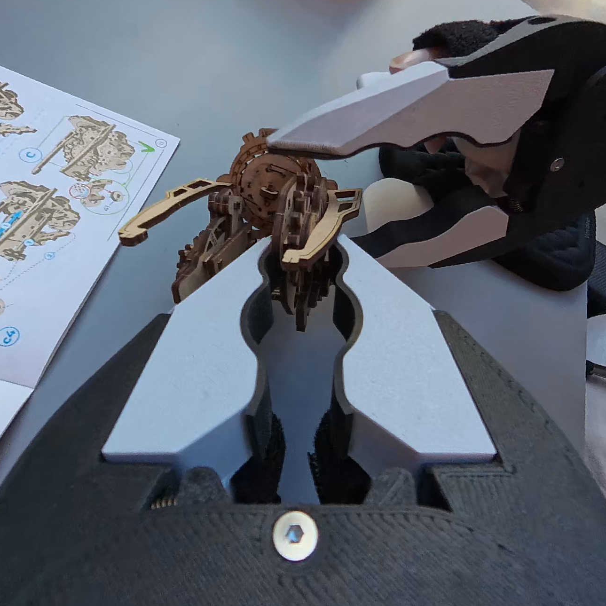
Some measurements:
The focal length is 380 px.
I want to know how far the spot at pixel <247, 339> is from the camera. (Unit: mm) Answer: 89 mm.
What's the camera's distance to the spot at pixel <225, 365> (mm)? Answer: About 82 mm.
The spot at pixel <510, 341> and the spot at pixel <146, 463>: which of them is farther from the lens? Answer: The spot at pixel <510, 341> is further away.
